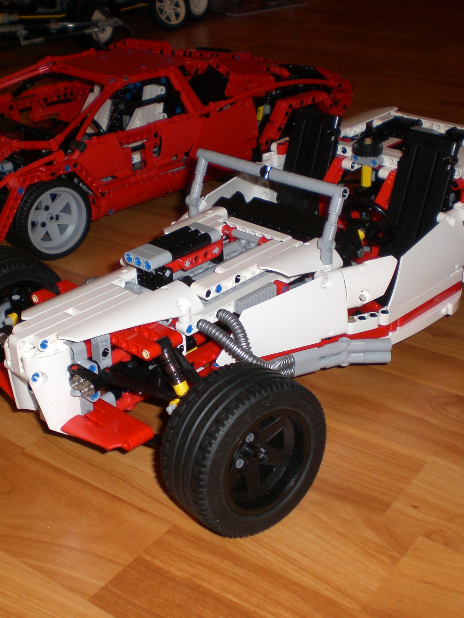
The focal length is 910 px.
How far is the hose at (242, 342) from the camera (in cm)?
52.8
